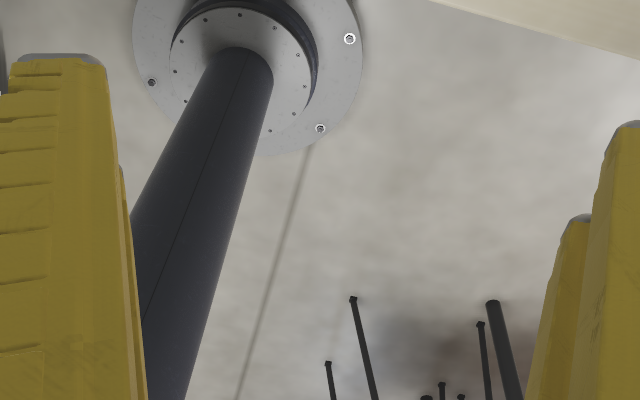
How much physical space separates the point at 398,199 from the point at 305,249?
345 millimetres

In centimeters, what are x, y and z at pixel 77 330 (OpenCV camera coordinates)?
(-3.1, 1.7, 7.0)

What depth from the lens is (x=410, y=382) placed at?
2125 mm

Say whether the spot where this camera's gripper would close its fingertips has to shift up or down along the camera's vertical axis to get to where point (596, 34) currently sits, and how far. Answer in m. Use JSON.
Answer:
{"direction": "up", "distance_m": 0.107}

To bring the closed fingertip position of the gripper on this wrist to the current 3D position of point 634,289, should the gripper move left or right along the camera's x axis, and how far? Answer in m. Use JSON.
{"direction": "right", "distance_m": 0.041}

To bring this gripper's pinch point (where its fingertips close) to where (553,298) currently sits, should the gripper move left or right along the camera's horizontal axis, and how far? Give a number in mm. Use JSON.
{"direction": "right", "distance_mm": 46}

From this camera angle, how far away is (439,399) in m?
2.063

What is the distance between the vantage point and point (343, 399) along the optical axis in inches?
87.82

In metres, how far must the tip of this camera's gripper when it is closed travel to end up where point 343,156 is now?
1.343

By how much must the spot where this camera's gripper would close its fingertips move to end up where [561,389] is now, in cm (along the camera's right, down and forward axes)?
(3.8, 4.8, -4.0)

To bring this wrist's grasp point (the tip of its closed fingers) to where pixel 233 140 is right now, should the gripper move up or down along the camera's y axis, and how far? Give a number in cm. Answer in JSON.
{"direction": "up", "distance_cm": 8.8}

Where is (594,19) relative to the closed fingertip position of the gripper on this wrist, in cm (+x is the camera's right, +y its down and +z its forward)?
(18.5, -11.6, 23.9)

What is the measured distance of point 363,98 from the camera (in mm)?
1371

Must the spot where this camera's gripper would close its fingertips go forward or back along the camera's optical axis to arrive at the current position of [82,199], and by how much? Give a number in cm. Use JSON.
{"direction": "back", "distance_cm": 5.6}

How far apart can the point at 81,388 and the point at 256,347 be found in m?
2.065

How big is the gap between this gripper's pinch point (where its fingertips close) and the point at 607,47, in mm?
336

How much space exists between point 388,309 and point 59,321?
6.065 feet

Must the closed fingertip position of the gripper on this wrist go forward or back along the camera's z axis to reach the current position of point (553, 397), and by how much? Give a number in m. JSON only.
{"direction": "back", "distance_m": 0.041}

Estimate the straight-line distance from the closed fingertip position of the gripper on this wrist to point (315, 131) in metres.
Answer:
1.251

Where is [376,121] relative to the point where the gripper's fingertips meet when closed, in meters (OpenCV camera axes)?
(0.137, -0.191, 1.263)
